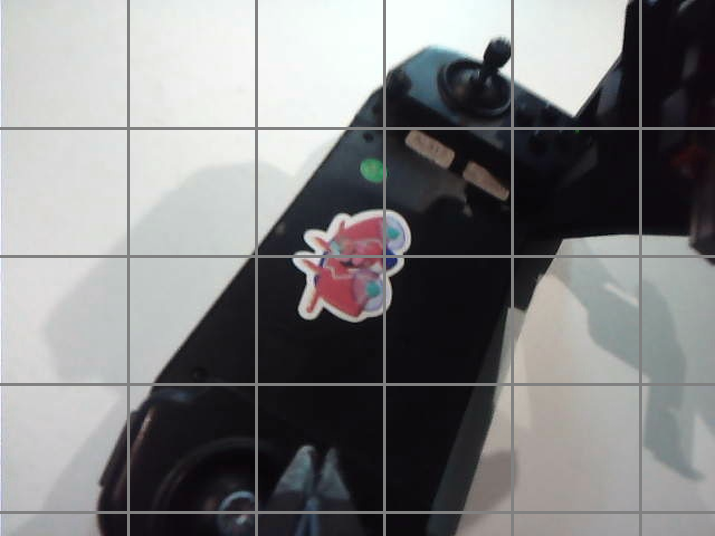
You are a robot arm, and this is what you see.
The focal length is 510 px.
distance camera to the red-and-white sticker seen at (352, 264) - 6 in.
